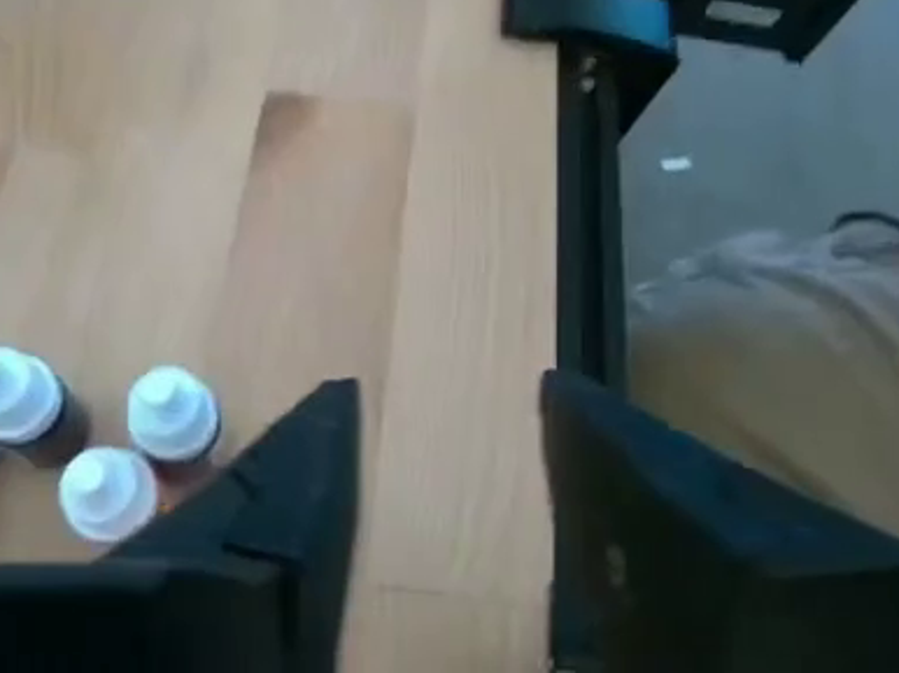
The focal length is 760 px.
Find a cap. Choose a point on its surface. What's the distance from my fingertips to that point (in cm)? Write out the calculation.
Where the fingertips would meet: at (446, 395), depth ≈ 11.0 cm
Cap: at (171, 404), depth ≈ 14.4 cm
Forward = object depth − fingertip depth = 14.4 − 11.0 = 3.4 cm
Right of the fingertips ≈ -4.9 cm
Down from the fingertips ≈ 0.8 cm
Distance = √(forward² + right² + down²) = √(3.4² + (-4.9)² + 0.8²) = 6.0 cm
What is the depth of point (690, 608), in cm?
6.7
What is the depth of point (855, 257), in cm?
53.4
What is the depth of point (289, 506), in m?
0.068
